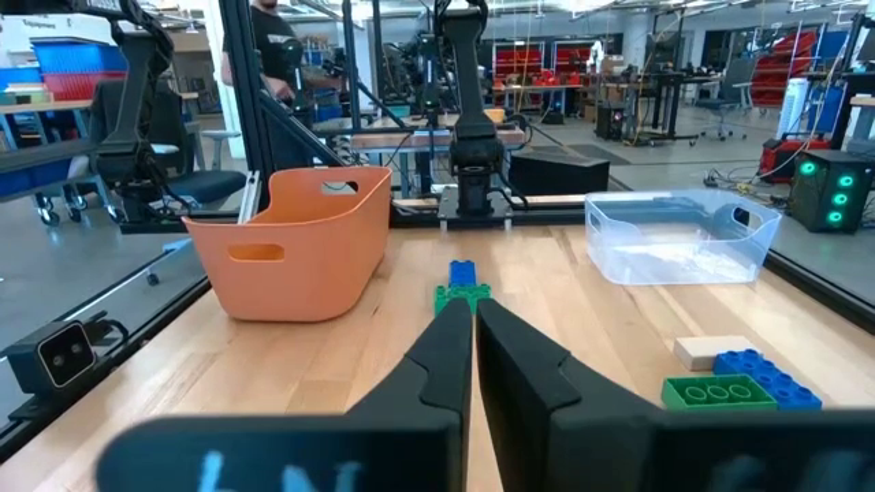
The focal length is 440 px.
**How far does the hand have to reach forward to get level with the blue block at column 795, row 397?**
approx. 15.1 cm

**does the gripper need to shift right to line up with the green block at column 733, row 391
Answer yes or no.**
yes

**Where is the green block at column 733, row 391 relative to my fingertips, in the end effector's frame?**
right: 20.1 cm, down: 15.3 cm and forward: 15.8 cm

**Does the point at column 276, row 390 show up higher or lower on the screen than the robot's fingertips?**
lower

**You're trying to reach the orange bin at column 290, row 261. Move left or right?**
left

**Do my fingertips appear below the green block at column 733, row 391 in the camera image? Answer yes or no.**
no

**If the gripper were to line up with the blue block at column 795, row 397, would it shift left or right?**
right

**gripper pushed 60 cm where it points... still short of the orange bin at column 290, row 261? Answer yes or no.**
no

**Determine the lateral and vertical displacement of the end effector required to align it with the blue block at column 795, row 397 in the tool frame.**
right: 24.0 cm and down: 15.2 cm

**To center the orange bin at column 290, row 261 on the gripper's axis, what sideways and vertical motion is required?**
left: 15.7 cm and down: 12.0 cm

